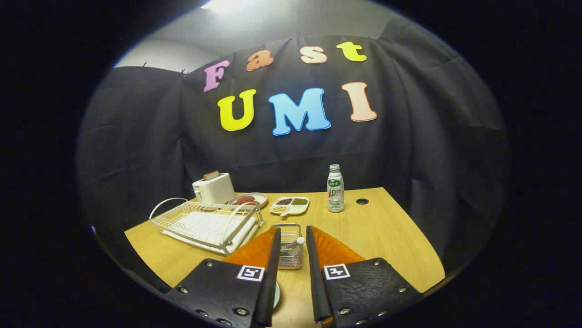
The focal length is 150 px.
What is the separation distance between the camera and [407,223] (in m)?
0.320

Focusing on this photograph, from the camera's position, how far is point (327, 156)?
783mm

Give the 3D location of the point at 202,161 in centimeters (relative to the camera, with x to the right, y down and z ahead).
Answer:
(-65.9, -6.6, 91.2)

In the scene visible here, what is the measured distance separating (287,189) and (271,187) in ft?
0.321

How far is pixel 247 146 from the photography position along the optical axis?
0.846 metres

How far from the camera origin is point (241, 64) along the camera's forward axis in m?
0.726

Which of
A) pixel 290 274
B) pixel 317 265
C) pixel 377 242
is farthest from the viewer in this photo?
pixel 377 242

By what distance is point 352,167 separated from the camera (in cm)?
76.0

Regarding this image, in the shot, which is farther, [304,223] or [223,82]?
[223,82]

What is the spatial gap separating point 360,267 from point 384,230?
364 millimetres

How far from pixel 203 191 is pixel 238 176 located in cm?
34.0

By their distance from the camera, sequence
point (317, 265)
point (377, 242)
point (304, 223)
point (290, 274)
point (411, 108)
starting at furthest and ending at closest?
point (411, 108) → point (304, 223) → point (377, 242) → point (290, 274) → point (317, 265)

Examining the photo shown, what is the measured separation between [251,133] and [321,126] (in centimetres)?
40.5

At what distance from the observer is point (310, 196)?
2.175 feet

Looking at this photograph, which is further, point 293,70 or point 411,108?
point 293,70

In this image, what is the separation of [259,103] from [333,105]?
1.371ft

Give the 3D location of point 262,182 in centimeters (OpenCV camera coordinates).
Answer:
(-19.8, 8.5, 88.1)

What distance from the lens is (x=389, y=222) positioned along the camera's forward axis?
354 mm

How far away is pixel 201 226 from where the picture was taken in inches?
16.92

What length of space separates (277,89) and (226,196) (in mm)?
729

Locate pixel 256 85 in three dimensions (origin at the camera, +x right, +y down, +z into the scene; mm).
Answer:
(-234, -590, 753)

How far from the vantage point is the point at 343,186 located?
474mm
